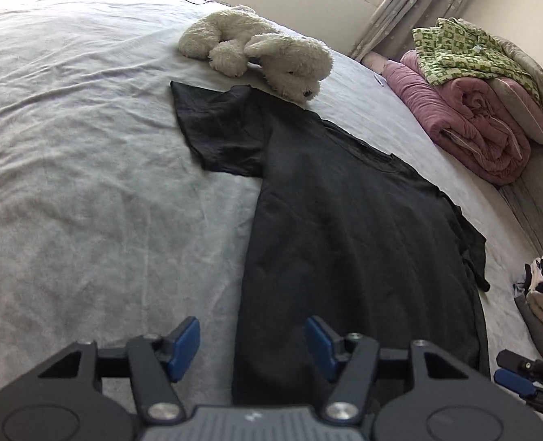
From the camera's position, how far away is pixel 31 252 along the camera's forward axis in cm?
14.4

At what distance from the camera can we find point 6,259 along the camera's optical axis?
0.13 m

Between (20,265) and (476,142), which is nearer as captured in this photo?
(20,265)

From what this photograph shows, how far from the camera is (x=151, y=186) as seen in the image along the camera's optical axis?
224 millimetres

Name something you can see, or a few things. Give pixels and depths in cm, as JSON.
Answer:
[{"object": "white plush dog", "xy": [265, 52], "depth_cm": 43.1}, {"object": "black T-shirt", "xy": [338, 225], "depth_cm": 29.5}, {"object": "grey bed sheet", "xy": [74, 209], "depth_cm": 17.7}]

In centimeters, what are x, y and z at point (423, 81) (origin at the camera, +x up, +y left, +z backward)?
(54.1, -58.3, -97.2)

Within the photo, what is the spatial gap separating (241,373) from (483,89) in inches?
43.42

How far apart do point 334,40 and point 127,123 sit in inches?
90.69

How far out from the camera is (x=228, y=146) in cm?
29.7

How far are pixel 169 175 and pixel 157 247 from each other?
0.246ft

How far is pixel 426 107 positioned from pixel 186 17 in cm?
81.4

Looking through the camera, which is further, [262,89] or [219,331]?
[262,89]

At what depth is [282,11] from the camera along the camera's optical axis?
6.362ft

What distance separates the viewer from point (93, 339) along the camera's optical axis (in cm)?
13.3

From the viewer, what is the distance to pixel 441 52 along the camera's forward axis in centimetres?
89.5

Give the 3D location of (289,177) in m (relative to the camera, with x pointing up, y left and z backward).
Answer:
(0.044, -0.019, -0.309)

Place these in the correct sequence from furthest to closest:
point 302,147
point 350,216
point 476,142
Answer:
1. point 476,142
2. point 302,147
3. point 350,216

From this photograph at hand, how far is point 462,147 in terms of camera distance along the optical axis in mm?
881
